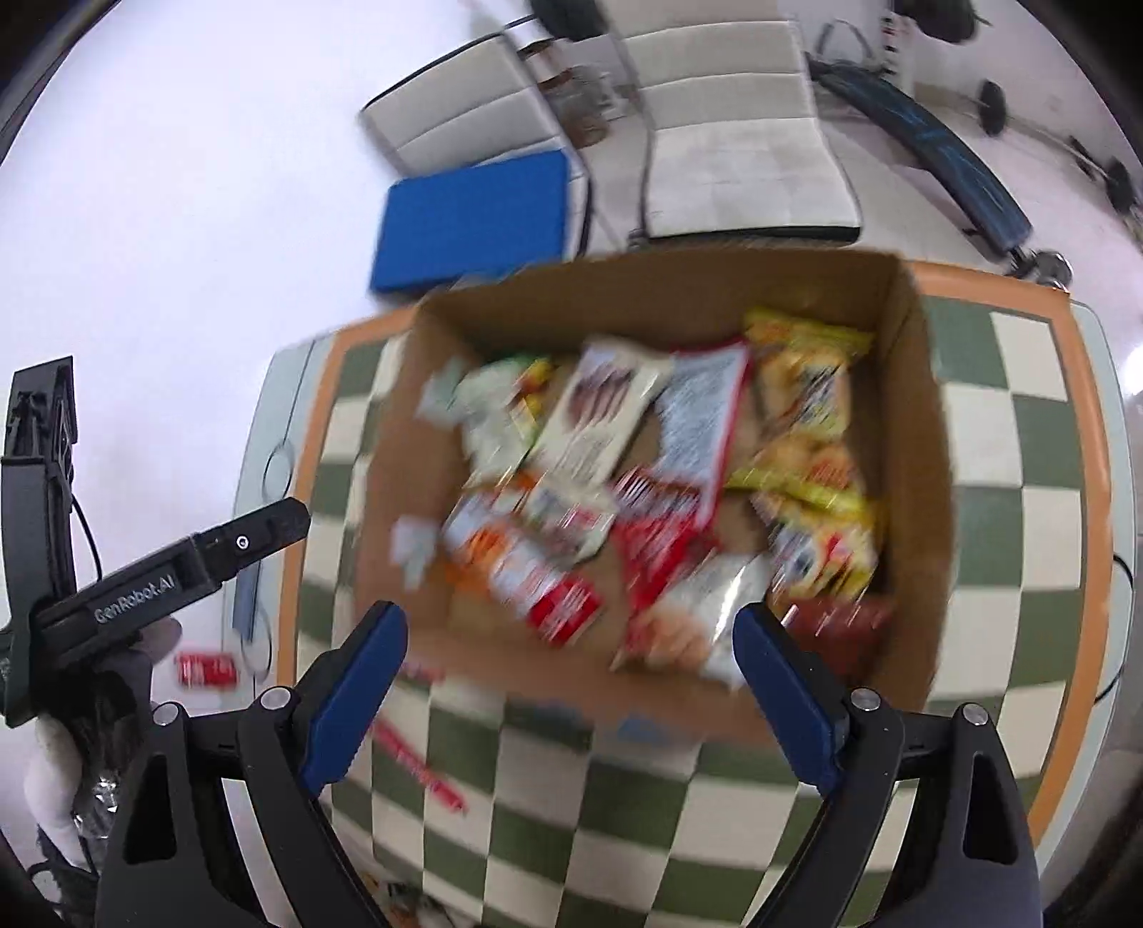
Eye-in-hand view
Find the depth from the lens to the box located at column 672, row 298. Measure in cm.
25.6 cm
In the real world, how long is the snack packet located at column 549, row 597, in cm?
12.2 cm
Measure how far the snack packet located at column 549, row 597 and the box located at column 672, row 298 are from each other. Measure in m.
0.215 m
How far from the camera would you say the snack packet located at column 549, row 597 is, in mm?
295 mm
